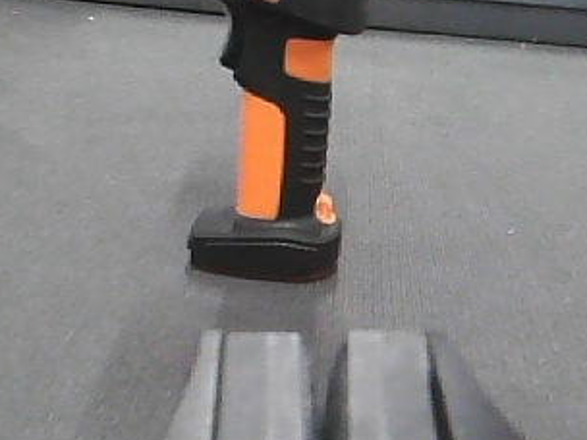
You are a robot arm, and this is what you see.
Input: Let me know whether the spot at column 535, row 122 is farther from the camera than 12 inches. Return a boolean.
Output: True
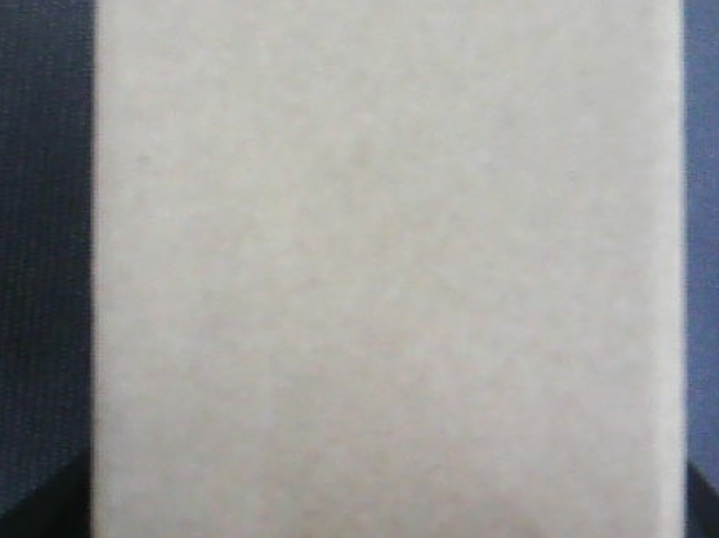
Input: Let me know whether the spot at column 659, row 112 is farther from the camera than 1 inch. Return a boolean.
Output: True
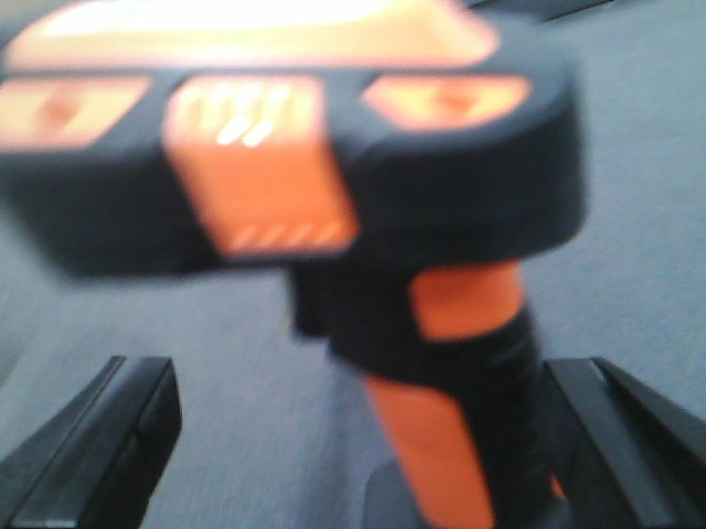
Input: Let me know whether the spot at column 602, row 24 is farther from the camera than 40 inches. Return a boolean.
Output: False
